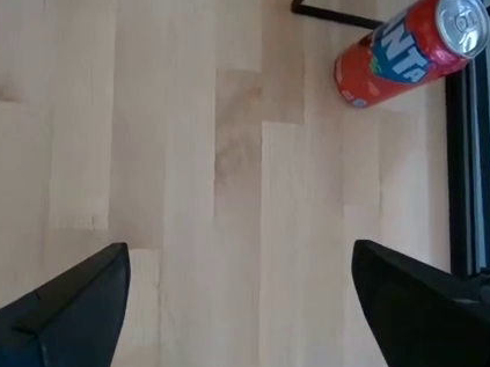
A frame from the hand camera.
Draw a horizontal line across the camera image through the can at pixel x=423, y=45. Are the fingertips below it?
Yes.
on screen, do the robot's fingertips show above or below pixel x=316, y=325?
In the picture, the robot's fingertips are above pixel x=316, y=325.
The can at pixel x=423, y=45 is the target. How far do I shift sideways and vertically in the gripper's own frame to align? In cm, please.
It's 15.9 cm to the right and 6.8 cm up in the gripper's frame.
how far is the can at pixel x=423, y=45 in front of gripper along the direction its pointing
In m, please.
That'd be 0.220 m.
